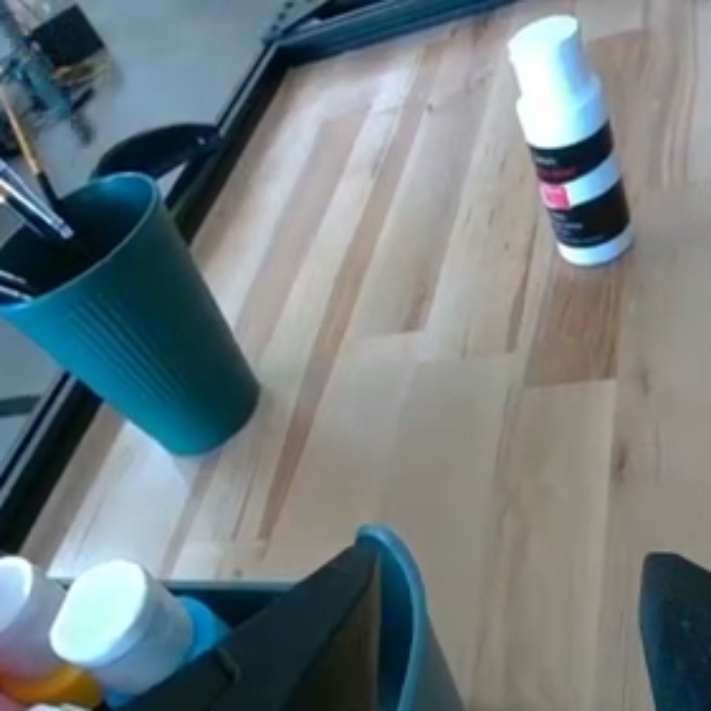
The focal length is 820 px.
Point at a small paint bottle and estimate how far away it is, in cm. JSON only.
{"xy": [135, 631], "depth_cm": 18.8}
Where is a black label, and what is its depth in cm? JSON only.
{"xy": [573, 160], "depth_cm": 32.6}
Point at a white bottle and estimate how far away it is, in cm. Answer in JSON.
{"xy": [562, 110], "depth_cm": 31.1}
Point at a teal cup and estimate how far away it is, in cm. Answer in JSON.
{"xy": [122, 317], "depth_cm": 31.3}
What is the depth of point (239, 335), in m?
0.43
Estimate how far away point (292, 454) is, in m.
0.36
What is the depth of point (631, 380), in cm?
31.6
